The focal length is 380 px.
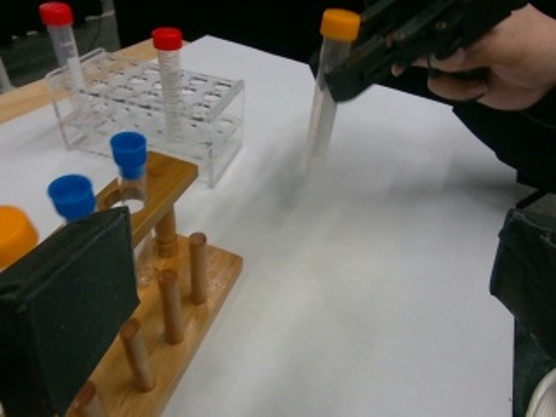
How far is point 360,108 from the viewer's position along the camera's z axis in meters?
0.497

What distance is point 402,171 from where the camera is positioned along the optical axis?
1.309ft

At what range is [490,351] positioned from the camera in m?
0.251

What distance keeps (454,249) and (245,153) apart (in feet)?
0.715

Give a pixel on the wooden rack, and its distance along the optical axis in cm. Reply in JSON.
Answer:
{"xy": [193, 268], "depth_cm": 21.3}

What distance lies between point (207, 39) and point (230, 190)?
387 millimetres

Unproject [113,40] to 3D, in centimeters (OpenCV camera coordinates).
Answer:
(-92.6, -94.6, 210.3)

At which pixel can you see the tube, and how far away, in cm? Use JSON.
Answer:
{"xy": [324, 96], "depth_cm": 23.5}

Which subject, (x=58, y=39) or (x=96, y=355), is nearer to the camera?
(x=96, y=355)

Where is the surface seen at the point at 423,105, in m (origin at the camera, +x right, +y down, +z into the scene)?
(0.201, -0.144, 0.522)

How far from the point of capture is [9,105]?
1.478ft

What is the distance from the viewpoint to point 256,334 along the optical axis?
0.243 m

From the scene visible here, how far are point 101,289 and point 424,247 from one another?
11.57 inches

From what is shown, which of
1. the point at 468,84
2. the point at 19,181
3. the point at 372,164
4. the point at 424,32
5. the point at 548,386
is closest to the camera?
the point at 424,32

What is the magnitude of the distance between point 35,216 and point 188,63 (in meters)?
0.335

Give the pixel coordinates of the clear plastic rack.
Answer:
(200,99)

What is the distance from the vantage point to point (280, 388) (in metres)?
0.219

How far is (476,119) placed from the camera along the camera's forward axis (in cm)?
35.2

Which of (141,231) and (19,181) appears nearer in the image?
(141,231)

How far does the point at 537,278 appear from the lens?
0.074 meters
